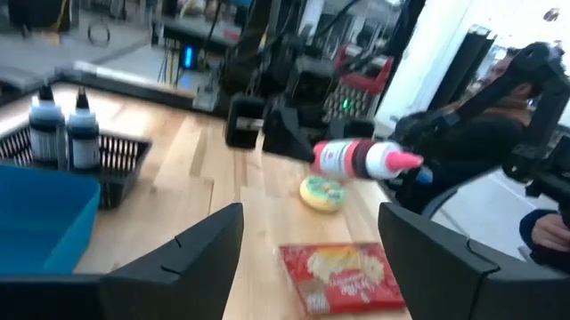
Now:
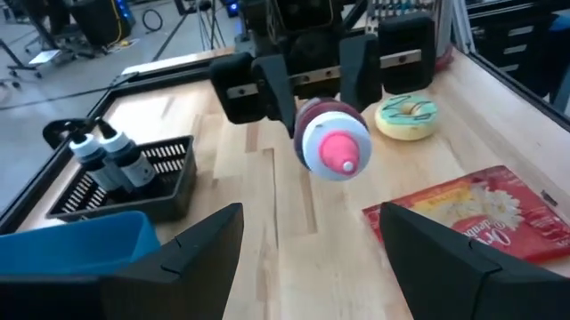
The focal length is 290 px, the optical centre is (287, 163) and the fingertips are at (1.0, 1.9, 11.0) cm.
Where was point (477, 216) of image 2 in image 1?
[357, 269]
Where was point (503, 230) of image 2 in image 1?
[371, 282]
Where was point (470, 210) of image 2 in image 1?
[354, 264]
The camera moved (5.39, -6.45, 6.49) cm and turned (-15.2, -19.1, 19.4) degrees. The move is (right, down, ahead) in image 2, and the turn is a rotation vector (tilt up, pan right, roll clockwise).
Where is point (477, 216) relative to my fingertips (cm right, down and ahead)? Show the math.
Same point in image 1: (357, 269)
Lens distortion: small
With the camera's turn undone = (357, 269) rotated by (15.2, 19.1, -19.4) degrees = (488, 149)
Shift in y = 149 − 216 = -67 px
Pixels from centre = 149 − 163 = -14 px
Depth = (focal length × move down − pixels from centre × move ahead) ÷ shift = (290 × (-6.45) − (-14) × 6.49) ÷ (-67) = (-1870.5 − (-90.86)) ÷ (-67) = -1779.64 ÷ (-67) = 26.6 cm
Right of the camera ≈ 17.7 cm
Down from the camera ≈ 5.0 cm
From the fingertips = (right, down, depth) − fingertips = (17.7, 5.0, 26.6) − (1.0, 1.9, 11.0) = (16.7, 3.1, 15.6) cm
Would the fingertips close on that exact spot? no
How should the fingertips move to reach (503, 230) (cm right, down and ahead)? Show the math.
Same point in image 1: (371, 282)
Lens distortion: small
With the camera's turn undone = (371, 282) rotated by (15.2, 19.1, -19.4) degrees = (509, 158)
Shift in y = 158 − 230 = -72 px
Pixels from centre = 158 − 163 = -5 px
Depth = (focal length × move down − pixels from centre × move ahead) ÷ shift = (290 × (-6.45) − (-5) × 6.49) ÷ (-72) = (-1870.5 − (-32.45)) ÷ (-72) = -1838.05 ÷ (-72) = 25.5 cm
Right of the camera ≈ 19.3 cm
Down from the camera ≈ 6.1 cm
From the fingertips = (right, down, depth) − fingertips = (19.3, 6.1, 25.5) − (1.0, 1.9, 11.0) = (18.3, 4.2, 14.5) cm
Would the fingertips close on that exact spot? no
